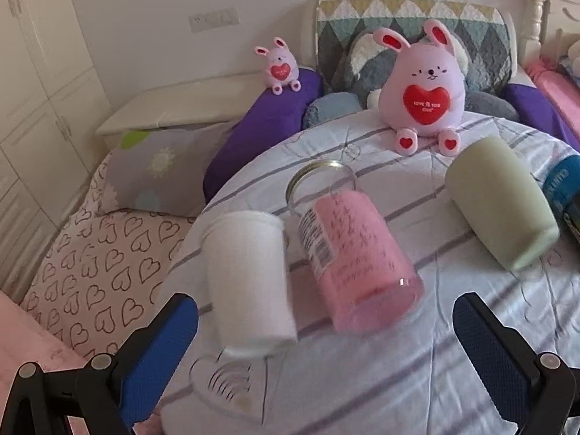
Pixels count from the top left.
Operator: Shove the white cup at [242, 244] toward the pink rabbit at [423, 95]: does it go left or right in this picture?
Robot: right
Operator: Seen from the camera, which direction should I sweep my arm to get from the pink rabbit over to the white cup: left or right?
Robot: left
